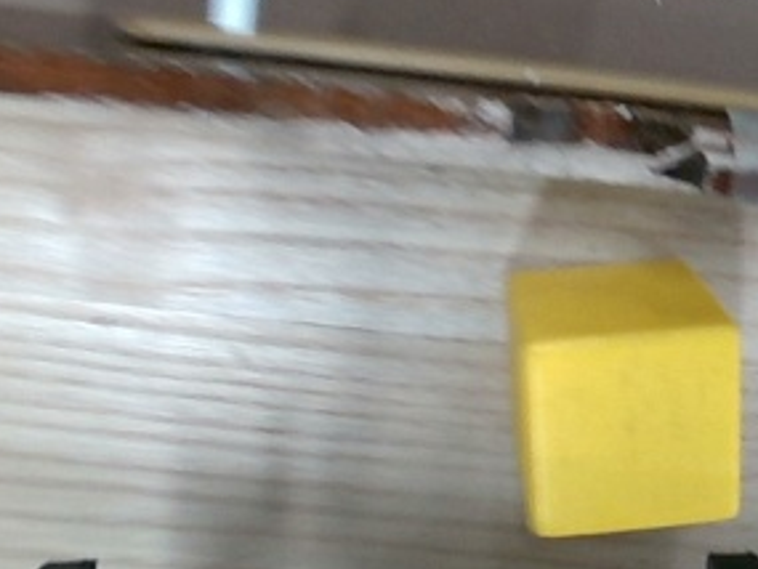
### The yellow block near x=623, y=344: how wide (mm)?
47 mm

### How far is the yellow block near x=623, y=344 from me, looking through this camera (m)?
0.214 m

